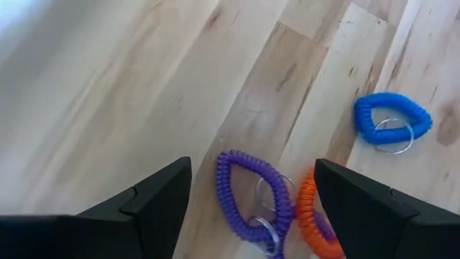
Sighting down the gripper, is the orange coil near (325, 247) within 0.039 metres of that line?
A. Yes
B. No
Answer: B. No
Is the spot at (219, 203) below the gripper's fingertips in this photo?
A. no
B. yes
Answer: B. yes
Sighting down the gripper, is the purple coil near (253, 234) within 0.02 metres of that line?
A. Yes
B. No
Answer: B. No
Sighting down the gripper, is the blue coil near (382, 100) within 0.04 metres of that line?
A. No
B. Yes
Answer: A. No
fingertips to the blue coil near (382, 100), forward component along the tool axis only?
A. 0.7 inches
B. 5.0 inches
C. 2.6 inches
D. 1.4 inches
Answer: C. 2.6 inches
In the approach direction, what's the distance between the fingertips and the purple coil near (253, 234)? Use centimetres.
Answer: 0.8 centimetres
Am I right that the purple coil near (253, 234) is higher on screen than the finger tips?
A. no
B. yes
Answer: A. no
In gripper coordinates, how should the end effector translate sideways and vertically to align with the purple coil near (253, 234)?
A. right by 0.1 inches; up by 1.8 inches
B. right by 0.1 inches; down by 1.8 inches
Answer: B. right by 0.1 inches; down by 1.8 inches
